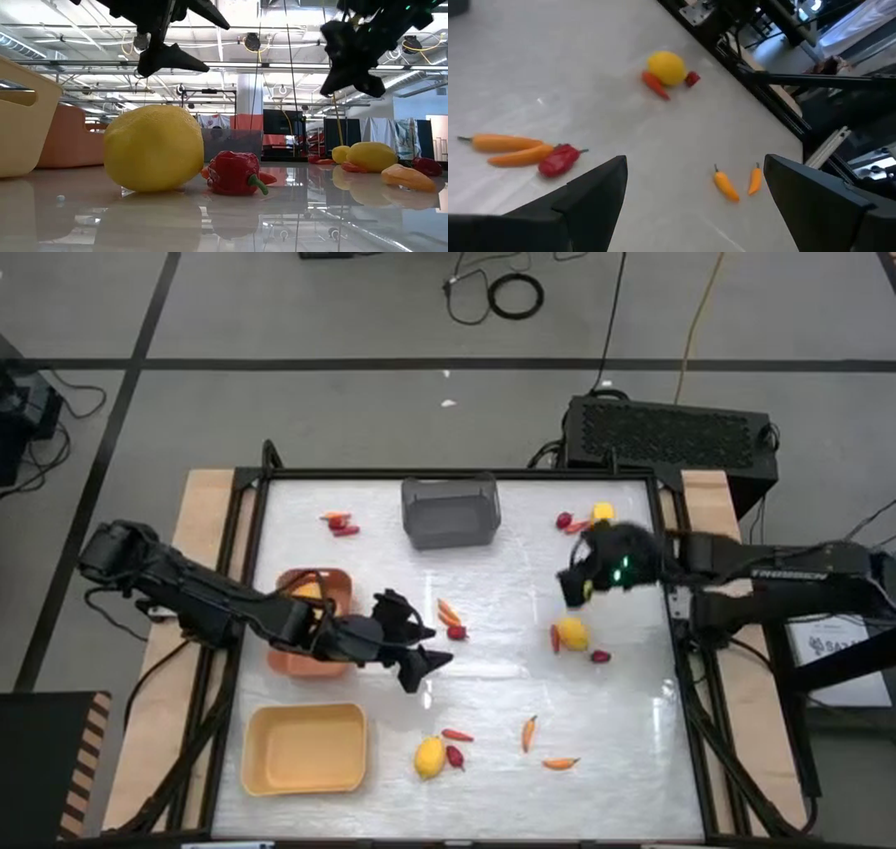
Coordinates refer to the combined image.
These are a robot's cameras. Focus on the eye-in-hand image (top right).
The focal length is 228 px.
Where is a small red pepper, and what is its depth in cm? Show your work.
Position in the image: (558, 157)
Endpoints: (551, 152), (568, 169)
Apparent size = √((568 − 551)² + (169 − 152)²) = 24 px
Real size ≈ 2.2 cm
Distance from the camera = focal length × real size / apparent size = 228 × 2.2 / 24 = 20.9 cm
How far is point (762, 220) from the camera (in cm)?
35.4
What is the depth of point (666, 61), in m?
0.354
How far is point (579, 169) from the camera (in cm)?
24.0
